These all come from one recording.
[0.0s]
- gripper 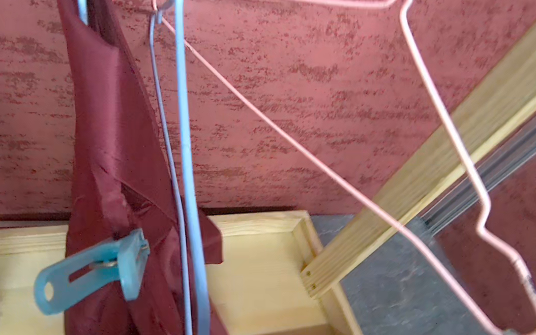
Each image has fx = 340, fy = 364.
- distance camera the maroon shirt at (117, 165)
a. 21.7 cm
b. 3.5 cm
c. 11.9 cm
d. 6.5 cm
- c.
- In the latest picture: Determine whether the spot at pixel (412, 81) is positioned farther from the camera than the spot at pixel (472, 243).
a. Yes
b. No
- b.
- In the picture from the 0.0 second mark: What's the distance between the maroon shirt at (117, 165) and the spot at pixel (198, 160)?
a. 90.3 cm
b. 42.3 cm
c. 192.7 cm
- b.
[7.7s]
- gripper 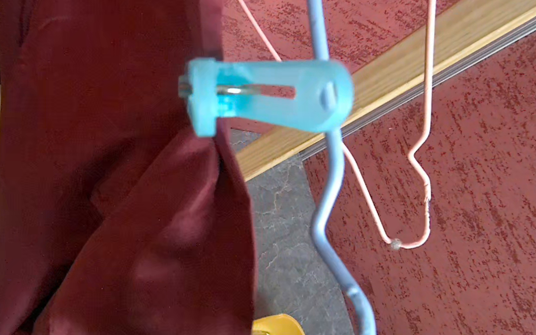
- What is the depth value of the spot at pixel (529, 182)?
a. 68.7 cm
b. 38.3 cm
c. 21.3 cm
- a.
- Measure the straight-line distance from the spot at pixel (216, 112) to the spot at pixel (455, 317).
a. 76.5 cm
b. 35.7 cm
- a.
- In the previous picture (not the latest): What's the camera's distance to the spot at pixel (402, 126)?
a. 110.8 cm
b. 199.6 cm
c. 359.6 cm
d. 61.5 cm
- d.
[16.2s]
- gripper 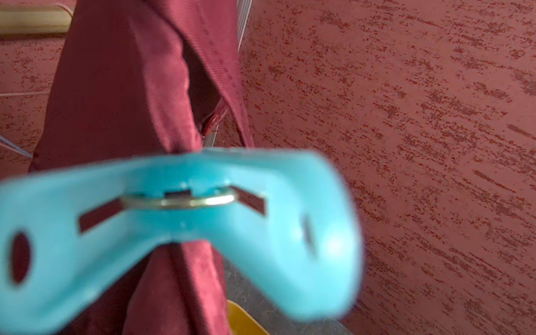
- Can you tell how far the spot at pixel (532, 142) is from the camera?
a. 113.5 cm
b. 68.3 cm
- b.
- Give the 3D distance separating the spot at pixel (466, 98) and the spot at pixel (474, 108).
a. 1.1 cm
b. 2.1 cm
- b.
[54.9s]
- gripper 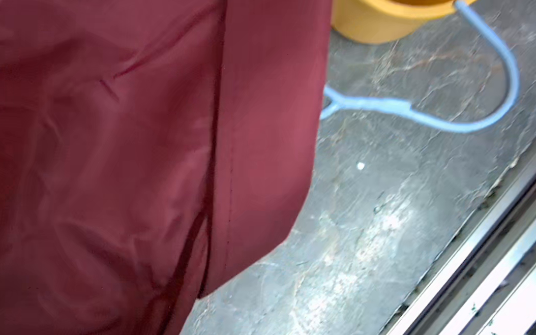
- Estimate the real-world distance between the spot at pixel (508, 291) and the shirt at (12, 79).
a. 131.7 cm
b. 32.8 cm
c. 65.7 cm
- b.
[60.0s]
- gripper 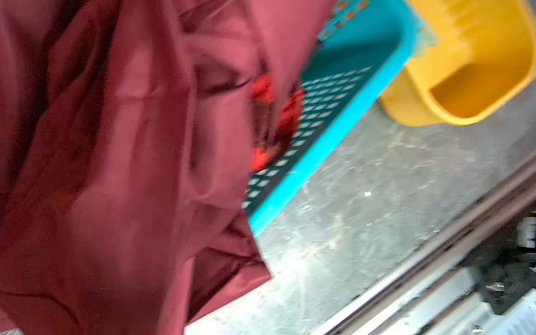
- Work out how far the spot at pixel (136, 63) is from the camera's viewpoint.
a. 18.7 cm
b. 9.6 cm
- b.
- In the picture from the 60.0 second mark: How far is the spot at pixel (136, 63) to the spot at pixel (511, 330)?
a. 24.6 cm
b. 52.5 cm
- b.
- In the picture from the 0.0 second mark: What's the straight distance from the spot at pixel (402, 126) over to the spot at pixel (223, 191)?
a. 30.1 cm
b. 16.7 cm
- a.
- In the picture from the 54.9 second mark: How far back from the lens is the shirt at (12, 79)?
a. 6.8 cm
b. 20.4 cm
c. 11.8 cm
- c.
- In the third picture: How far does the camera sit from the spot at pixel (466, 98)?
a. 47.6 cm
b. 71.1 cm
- b.
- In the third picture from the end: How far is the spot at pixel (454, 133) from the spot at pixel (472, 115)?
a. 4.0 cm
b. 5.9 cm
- a.
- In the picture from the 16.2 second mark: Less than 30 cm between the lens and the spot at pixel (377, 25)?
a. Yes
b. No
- b.
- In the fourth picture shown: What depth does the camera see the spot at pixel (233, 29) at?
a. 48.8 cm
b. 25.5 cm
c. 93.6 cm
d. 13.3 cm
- d.
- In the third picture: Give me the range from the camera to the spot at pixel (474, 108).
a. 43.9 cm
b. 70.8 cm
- b.
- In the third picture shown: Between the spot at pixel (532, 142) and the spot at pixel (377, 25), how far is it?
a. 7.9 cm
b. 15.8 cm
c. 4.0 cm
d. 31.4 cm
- d.
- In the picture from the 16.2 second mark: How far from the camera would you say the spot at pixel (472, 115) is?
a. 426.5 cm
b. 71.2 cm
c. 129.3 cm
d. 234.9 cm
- b.
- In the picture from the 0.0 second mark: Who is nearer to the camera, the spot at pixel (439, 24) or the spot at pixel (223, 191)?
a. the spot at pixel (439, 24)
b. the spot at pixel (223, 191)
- a.
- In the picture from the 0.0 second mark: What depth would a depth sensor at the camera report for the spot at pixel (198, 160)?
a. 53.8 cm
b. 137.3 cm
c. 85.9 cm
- a.
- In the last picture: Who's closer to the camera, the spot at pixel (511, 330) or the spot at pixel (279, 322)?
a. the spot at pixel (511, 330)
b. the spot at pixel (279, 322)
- b.
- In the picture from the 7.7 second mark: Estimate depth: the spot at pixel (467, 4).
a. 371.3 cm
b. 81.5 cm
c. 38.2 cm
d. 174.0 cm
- c.
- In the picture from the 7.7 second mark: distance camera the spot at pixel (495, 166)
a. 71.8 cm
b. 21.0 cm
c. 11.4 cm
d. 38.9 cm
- a.
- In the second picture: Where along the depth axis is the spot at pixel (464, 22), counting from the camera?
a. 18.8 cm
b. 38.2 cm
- b.
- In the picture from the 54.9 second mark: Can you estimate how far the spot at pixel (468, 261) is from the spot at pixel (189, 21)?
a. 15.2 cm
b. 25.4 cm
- b.
